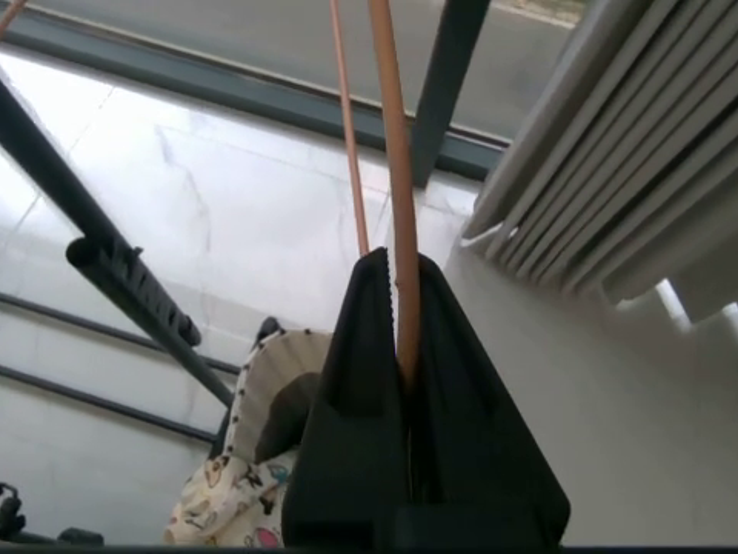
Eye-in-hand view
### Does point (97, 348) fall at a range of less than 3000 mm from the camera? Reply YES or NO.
YES

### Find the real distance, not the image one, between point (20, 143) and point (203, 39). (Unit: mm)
1128

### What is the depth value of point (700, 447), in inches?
46.5

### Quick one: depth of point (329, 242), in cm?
125.4

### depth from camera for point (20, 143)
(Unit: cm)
27.5

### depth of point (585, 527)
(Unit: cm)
108.3

